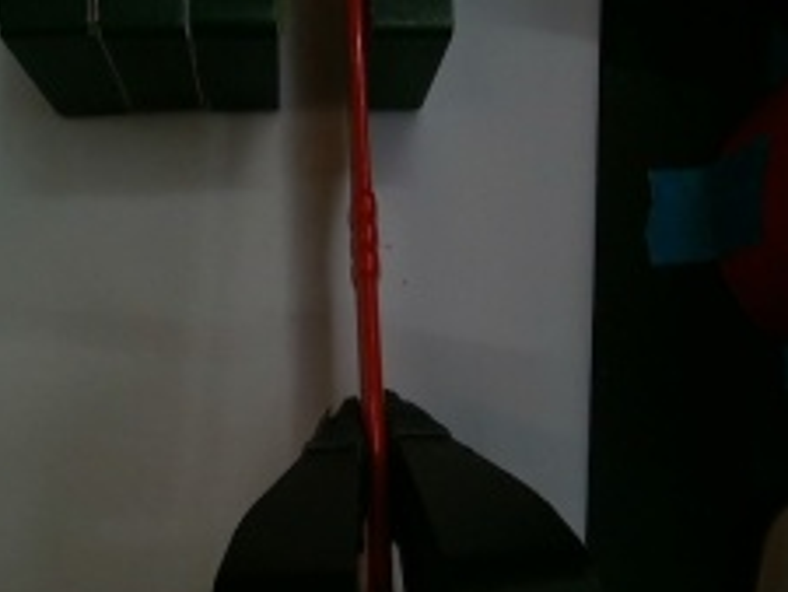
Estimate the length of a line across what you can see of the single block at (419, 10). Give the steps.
True size ≈ 2.1 cm
Edges: (372, 10), (450, 10)
Size in pixels = 450 - 372 = 78 px
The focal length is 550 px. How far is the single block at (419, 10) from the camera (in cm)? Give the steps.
Depth = focal length × true size / size in pixels = 550 × 2.1 / 78 = 14.8 cm
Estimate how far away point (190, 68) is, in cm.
15.0
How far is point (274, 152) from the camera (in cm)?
17.9
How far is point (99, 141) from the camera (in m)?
0.172
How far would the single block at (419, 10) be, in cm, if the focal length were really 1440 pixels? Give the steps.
Depth = focal length × true size / size in pixels = 1440 × 2.1 / 78 = 38.8 cm
